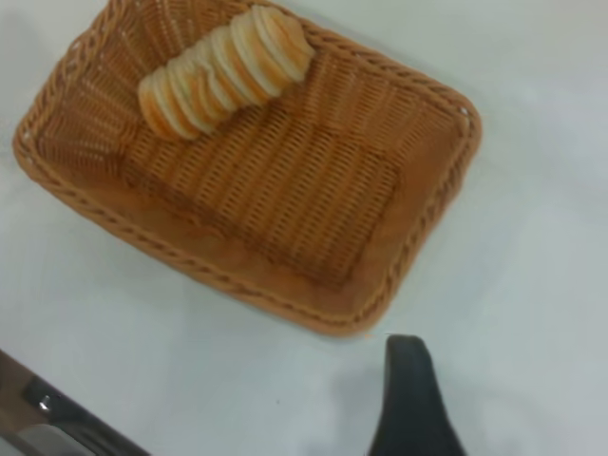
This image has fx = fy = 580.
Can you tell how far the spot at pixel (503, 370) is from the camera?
I'd say 453 mm.
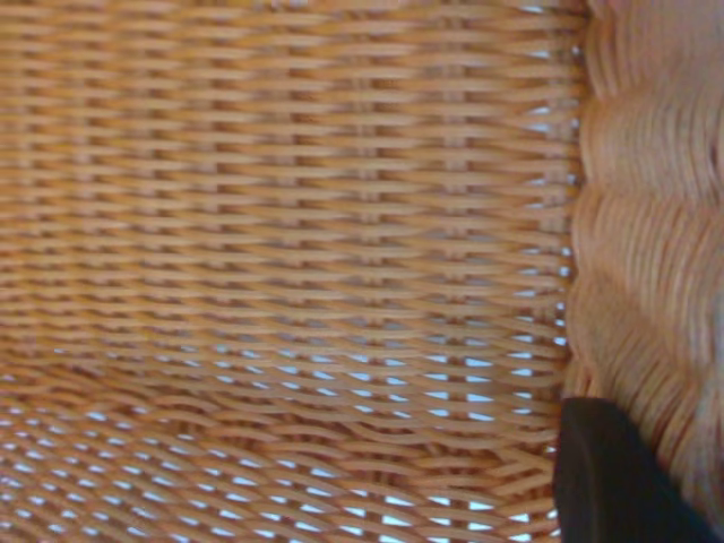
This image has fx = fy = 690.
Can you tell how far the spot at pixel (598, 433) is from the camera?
I'd say 109 mm.
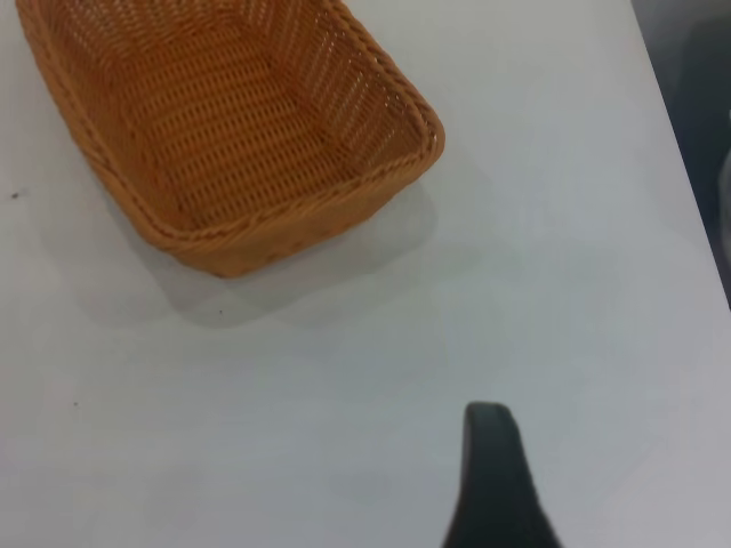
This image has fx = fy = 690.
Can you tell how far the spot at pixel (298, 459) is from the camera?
I'd say 417 mm.
